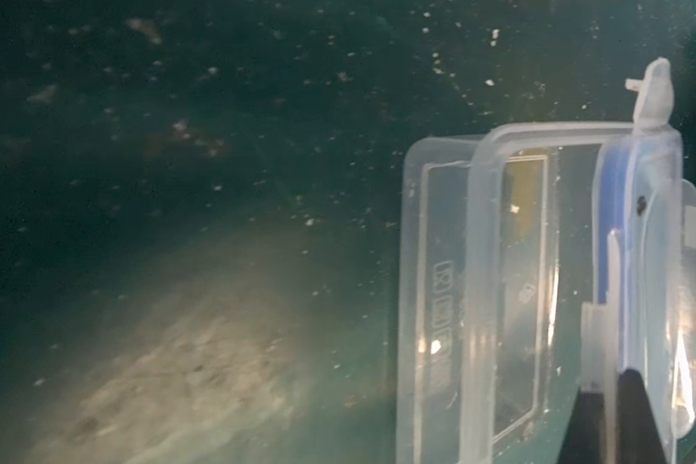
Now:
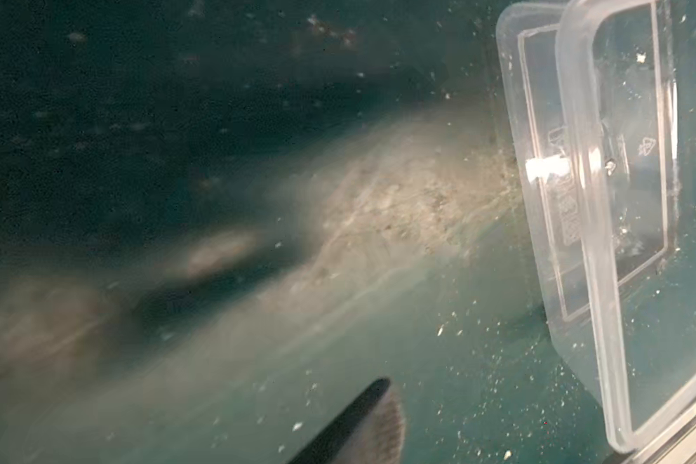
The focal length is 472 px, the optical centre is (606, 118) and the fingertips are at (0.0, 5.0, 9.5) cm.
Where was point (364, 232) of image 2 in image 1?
[165, 372]
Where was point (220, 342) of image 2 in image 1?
out of view
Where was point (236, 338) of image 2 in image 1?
out of view
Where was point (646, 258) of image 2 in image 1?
[516, 418]
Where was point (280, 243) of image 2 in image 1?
[43, 381]
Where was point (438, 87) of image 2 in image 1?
[301, 211]
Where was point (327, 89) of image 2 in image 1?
[172, 198]
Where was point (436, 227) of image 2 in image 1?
[260, 372]
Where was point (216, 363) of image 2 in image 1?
out of view
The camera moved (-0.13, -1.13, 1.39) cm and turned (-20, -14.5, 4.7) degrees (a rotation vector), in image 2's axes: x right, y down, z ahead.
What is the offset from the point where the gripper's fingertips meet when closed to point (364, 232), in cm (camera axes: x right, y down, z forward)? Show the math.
Match in image 1: (165, 372)
Lens distortion: small, but non-square pixels can throw off triangulation
Depth ≈ 12.5 cm
Right of the camera ≈ -6.4 cm
Down from the camera ≈ 2.8 cm
Offset = (right, down, depth) - fingertips = (-6.4, 2.8, 12.5) - (0.0, 5.0, 9.5) = (-6.4, -2.2, 3.0) cm
Would the fingertips close on that exact spot? no
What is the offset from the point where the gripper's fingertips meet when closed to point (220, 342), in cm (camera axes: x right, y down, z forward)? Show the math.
Match in image 1: out of view, so can't triangulate
Depth ≈ 10.9 cm
Right of the camera ≈ -8.9 cm
Down from the camera ≈ 4.8 cm
Offset = (right, down, depth) - fingertips = (-8.9, 4.8, 10.9) - (0.0, 5.0, 9.5) = (-8.9, -0.2, 1.4) cm
Would the fingertips close on that exact spot? no
